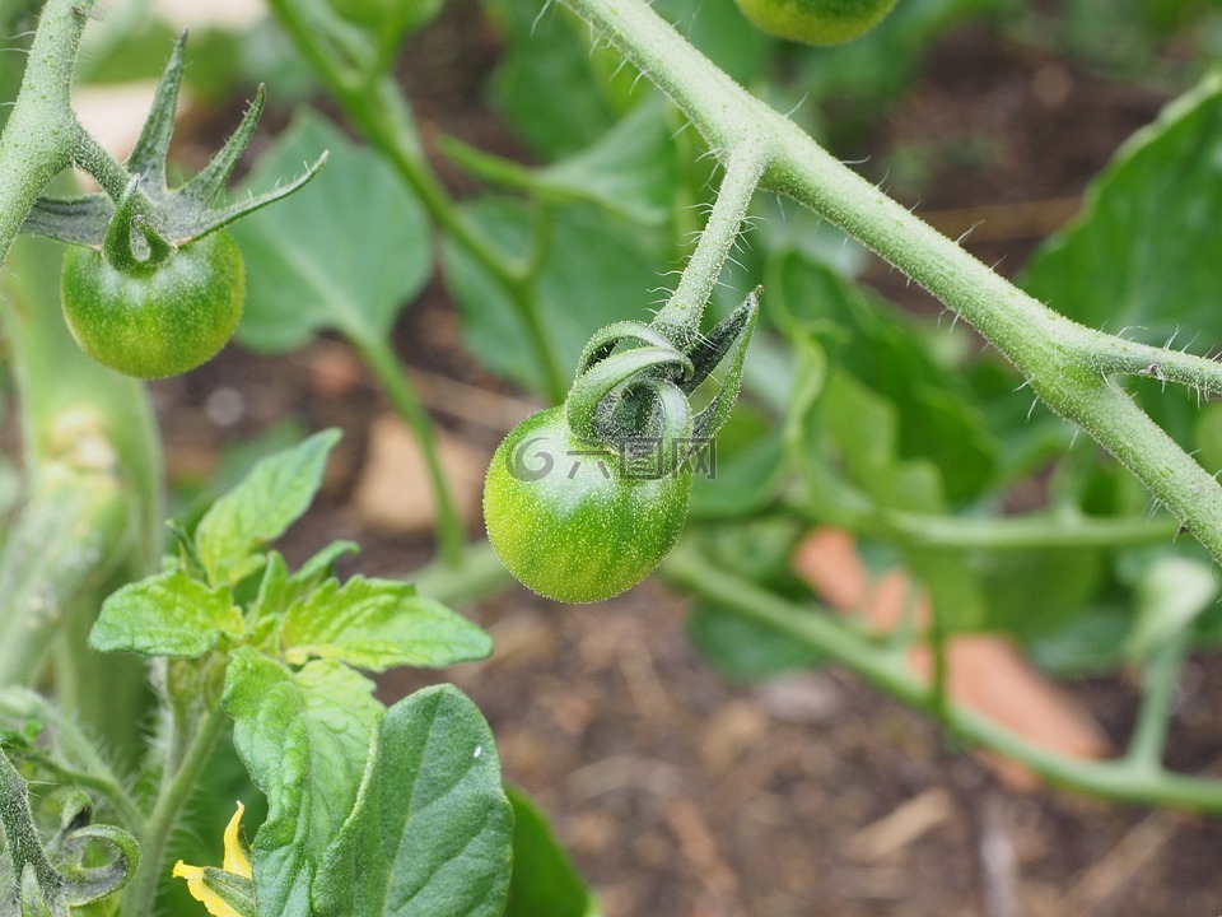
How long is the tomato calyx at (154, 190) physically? about 2.4 cm
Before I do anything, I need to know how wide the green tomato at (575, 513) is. about 1.5 cm
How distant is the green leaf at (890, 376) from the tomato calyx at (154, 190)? about 10.9 cm
